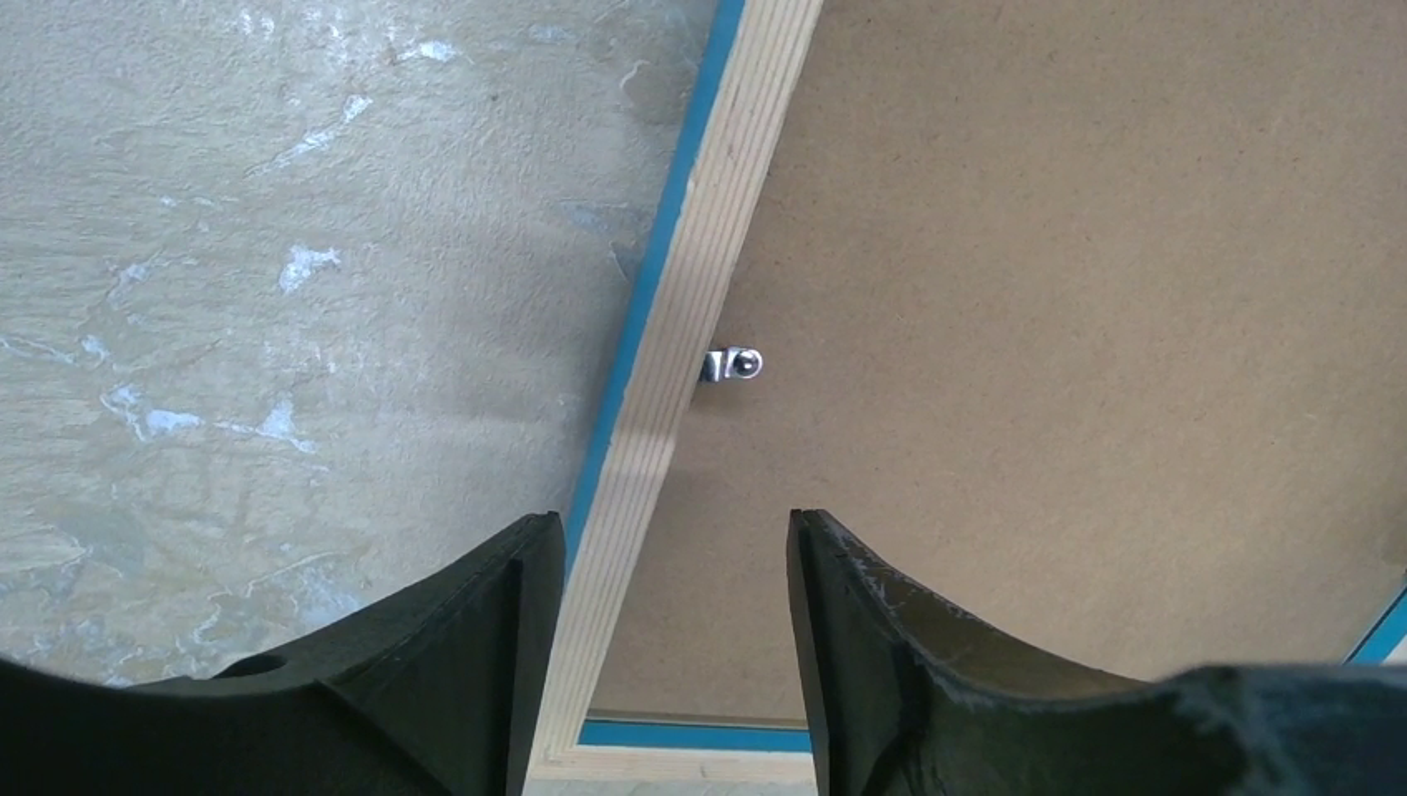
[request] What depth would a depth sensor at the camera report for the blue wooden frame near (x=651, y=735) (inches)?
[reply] Seen from the camera, the blue wooden frame near (x=651, y=735) lies at a depth of 8.4in.
